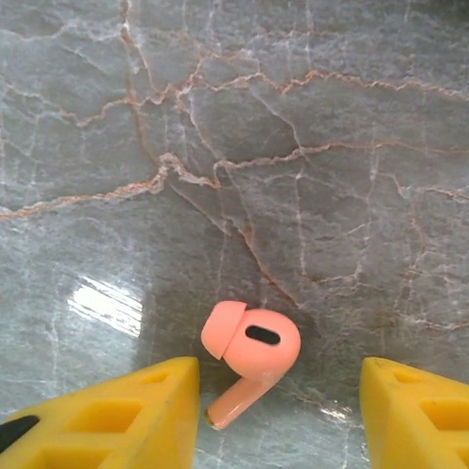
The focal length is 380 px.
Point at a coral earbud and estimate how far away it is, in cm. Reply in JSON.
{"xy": [258, 341], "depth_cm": 8.1}
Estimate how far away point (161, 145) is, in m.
0.084
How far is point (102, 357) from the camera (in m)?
0.093
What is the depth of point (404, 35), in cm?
7.9
